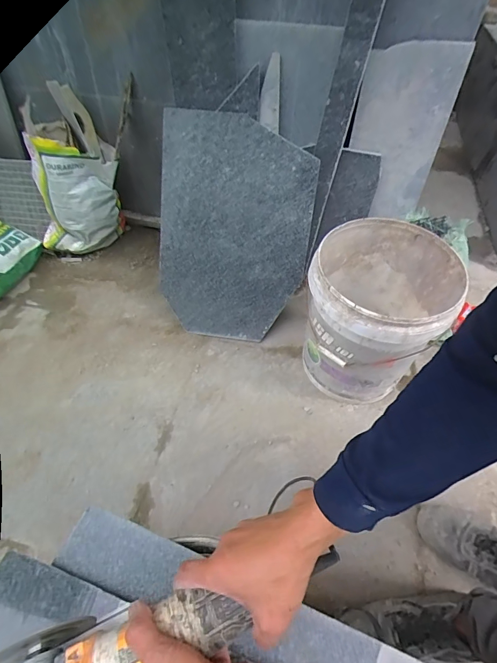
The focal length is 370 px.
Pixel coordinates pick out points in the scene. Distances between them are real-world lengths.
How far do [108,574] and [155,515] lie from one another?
0.36 meters

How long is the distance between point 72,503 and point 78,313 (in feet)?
1.93

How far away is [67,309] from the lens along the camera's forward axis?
48.02 inches

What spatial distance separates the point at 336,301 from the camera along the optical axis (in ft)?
2.39

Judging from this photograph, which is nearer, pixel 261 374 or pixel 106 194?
pixel 261 374

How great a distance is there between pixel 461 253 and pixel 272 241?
55.0 cm

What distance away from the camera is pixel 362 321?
715 millimetres

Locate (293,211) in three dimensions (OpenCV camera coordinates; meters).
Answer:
(0.119, -0.318, 0.992)

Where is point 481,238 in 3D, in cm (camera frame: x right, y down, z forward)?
(93.0, -37.2, 149.4)

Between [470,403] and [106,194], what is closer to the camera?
[470,403]

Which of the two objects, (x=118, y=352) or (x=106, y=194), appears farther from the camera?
(x=106, y=194)

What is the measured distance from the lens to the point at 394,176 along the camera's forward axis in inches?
41.97

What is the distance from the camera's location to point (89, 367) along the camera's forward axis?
1062 mm

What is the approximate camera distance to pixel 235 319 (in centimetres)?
110.3

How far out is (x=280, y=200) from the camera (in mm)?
990

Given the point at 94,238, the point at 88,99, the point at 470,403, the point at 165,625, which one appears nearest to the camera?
the point at 470,403

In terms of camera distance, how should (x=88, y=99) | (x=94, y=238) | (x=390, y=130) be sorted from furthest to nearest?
(x=94, y=238)
(x=88, y=99)
(x=390, y=130)

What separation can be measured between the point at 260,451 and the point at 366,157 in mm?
854

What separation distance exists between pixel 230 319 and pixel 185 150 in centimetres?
47.1

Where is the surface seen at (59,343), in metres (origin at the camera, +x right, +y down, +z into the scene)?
(-0.571, 0.036, 1.128)

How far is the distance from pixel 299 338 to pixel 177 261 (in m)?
0.42

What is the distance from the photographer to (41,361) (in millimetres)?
1082

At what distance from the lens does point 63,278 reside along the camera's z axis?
4.257 feet
